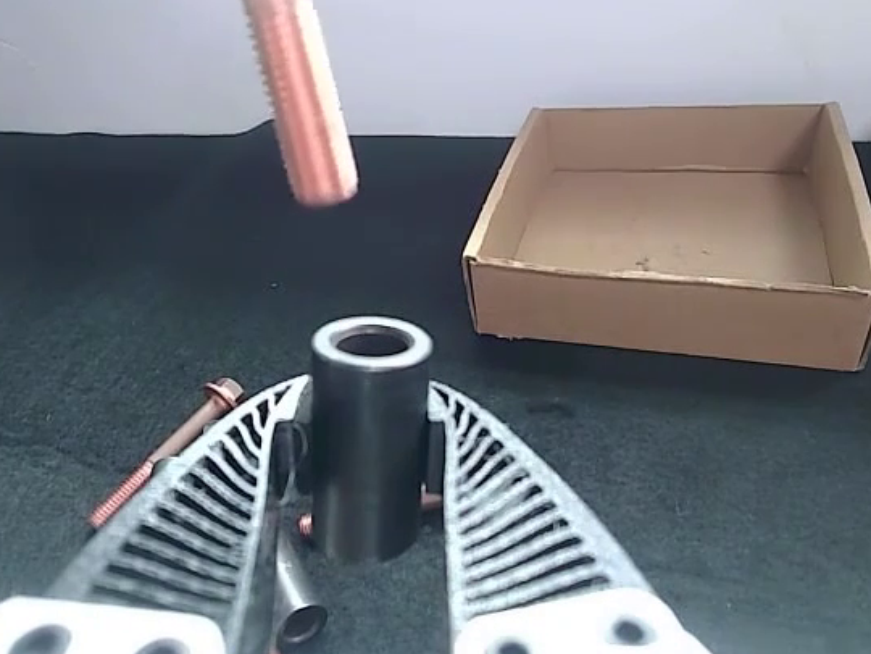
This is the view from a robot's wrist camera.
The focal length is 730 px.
the sleeve span across:
2.0 cm
object length the sleeve:
4.1 cm
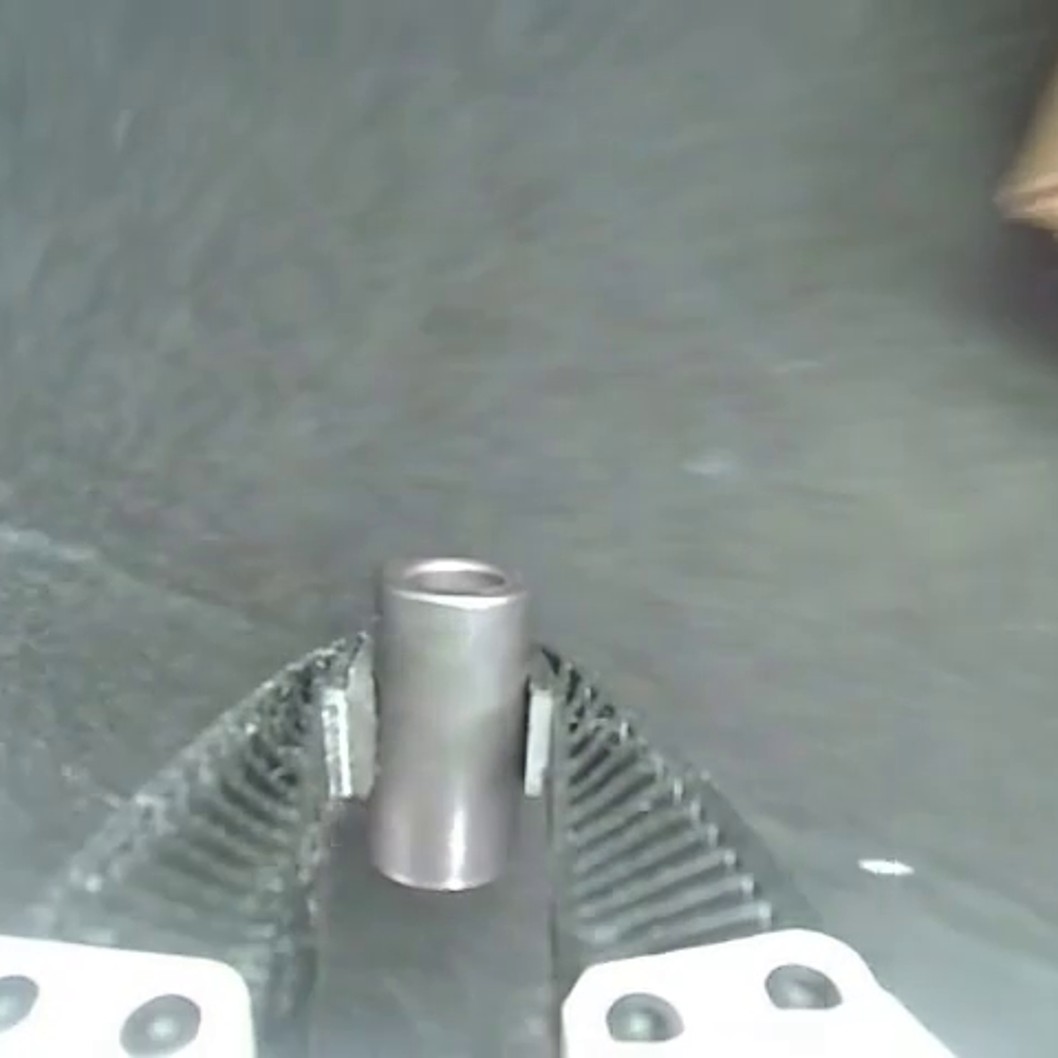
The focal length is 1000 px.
the dark metal sleeve span across:
1.7 cm
object length the dark metal sleeve:
4.1 cm
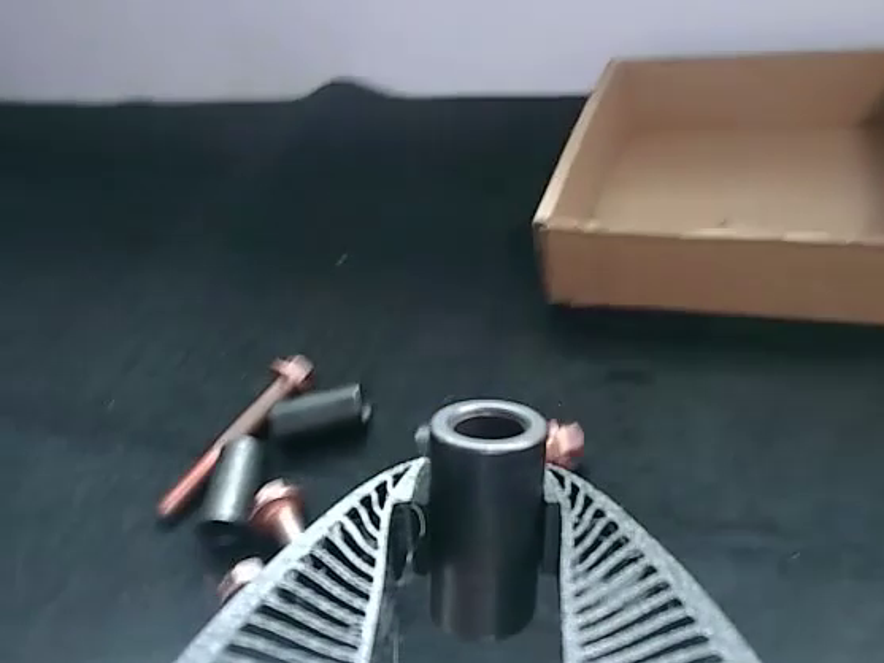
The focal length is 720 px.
the dark sleeve span across:
2.0 cm
object length the dark sleeve:
4.1 cm
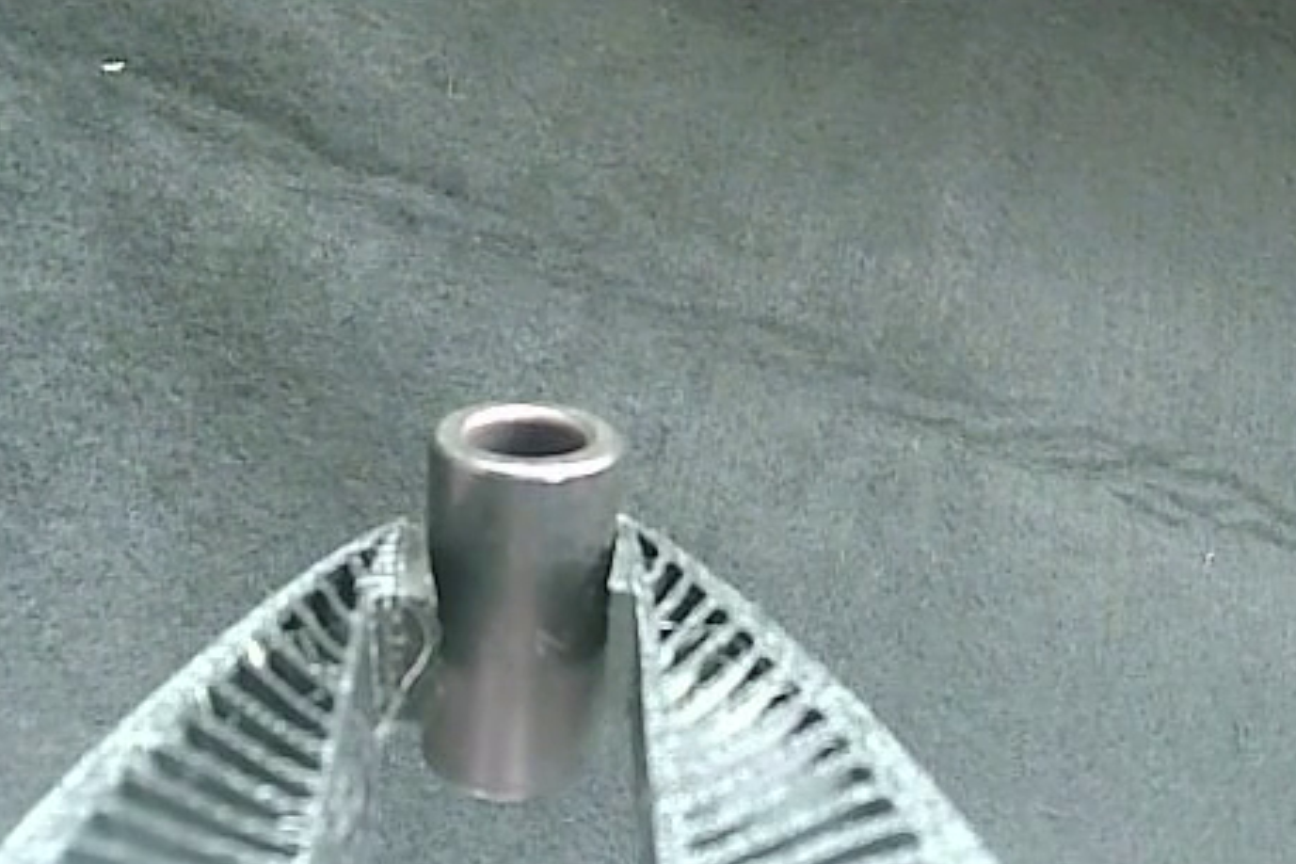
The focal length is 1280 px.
the held sleeve span across:
1.6 cm
object length the held sleeve:
4.0 cm
